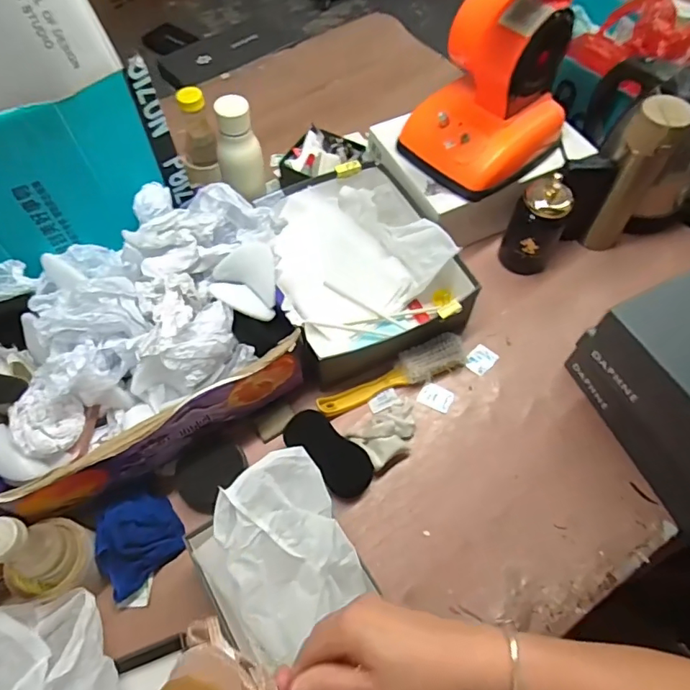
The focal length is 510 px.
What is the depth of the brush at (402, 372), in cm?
72.9
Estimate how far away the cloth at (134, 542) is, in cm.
62.3
